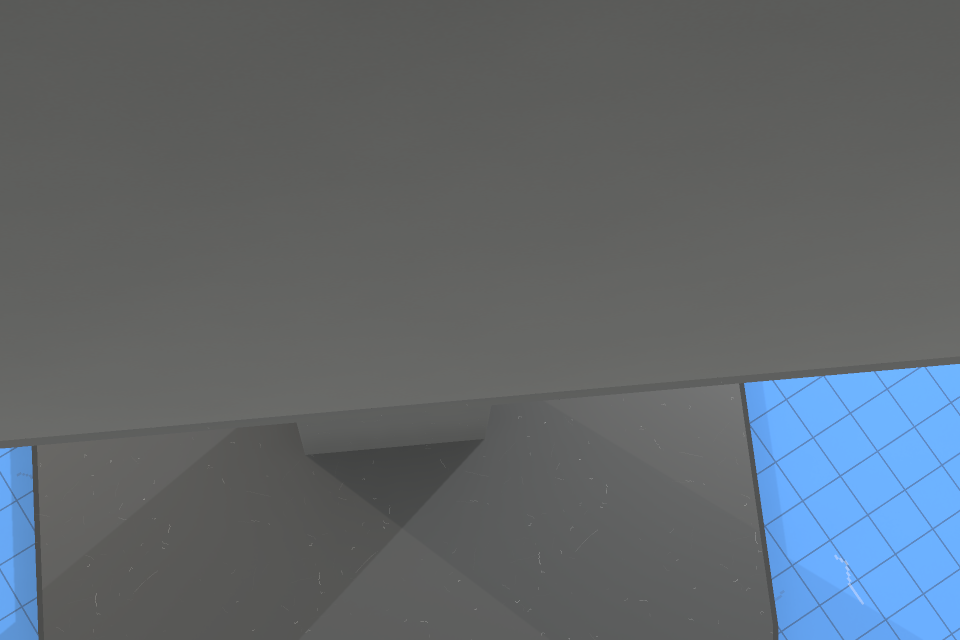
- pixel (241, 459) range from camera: 56.0 cm
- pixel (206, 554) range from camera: 55.1 cm
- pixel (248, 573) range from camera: 55.0 cm
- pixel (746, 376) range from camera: 47.4 cm
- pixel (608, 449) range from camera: 56.5 cm
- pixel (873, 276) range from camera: 39.1 cm
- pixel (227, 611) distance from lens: 54.7 cm
